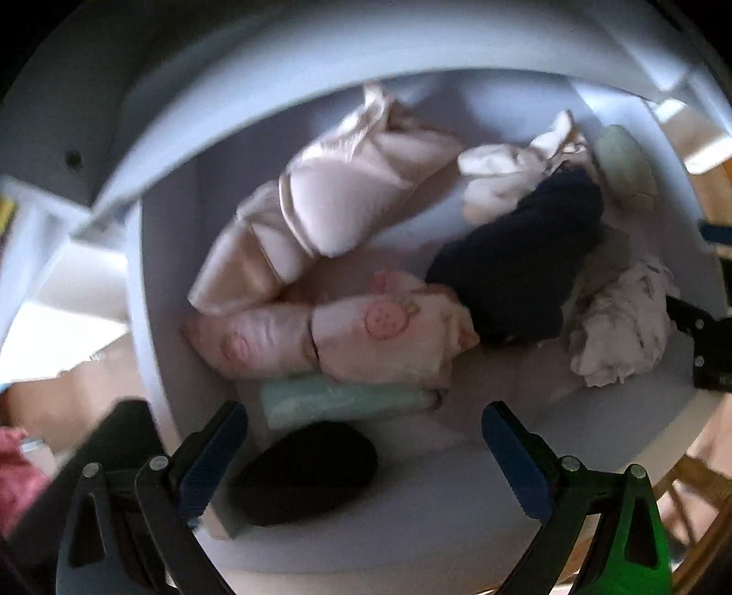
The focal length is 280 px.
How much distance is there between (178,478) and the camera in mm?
57

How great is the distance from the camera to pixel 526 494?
6.4cm

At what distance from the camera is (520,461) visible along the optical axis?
72 millimetres

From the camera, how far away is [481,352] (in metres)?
0.15

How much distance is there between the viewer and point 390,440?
0.503 feet

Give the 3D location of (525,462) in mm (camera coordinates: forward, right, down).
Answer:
(69, 51, 47)

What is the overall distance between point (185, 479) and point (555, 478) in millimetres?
105

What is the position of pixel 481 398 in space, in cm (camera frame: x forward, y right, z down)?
(15.0, 6.9, 4.9)

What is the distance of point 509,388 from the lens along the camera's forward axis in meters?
0.15

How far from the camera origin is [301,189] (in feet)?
0.43

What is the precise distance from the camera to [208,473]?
71 millimetres
